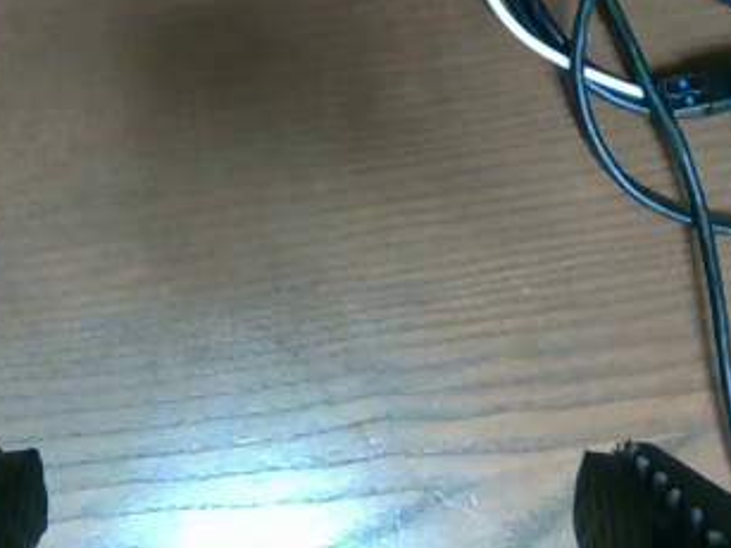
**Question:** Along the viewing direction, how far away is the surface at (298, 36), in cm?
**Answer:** It's roughly 24.4 cm from the lens.

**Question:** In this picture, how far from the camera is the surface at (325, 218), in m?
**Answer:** The depth is 0.246 m.

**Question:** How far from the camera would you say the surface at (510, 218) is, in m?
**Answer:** It's 0.256 m away.

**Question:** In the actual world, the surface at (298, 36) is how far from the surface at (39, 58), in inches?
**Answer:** 3.2 in

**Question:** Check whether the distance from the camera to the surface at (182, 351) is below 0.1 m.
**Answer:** No

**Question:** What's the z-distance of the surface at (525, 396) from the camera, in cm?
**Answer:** I'd say 25.7 cm.

